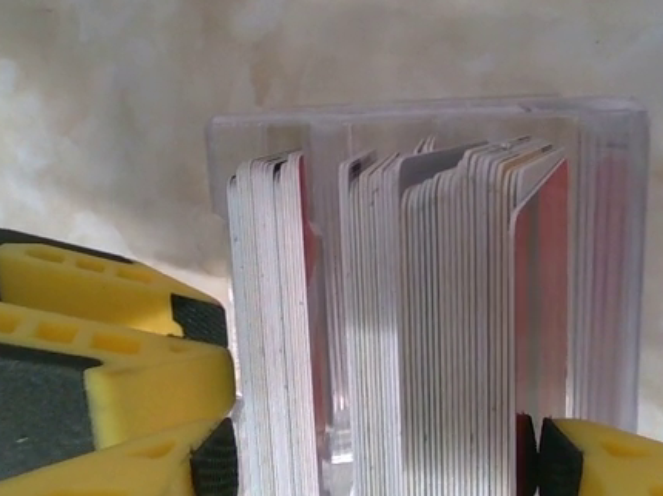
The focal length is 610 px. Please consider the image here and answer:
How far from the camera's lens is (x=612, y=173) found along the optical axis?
143mm

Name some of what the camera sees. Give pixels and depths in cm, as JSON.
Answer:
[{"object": "thin plastic credit cards", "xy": [430, 351], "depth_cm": 9.7}]

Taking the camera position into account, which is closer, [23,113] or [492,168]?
[492,168]

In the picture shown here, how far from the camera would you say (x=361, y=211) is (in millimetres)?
104

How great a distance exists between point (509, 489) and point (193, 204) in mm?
154

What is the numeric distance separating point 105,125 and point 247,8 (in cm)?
7.8

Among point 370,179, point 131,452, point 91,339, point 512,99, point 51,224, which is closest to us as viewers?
point 131,452

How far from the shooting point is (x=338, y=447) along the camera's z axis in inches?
5.38

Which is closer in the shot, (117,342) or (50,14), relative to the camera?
(117,342)

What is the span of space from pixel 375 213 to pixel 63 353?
6.7cm

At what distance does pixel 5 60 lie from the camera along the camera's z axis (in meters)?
0.254

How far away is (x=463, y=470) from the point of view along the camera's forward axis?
0.098 metres

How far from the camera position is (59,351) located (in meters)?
0.122

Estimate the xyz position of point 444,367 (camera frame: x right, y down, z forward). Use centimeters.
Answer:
(1.8, 1.9, 9.6)

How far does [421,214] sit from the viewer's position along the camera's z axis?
0.310 feet

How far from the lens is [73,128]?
241mm

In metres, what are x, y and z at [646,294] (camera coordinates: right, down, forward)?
(0.079, 0.012, 0.145)

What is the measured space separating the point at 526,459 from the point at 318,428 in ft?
0.169
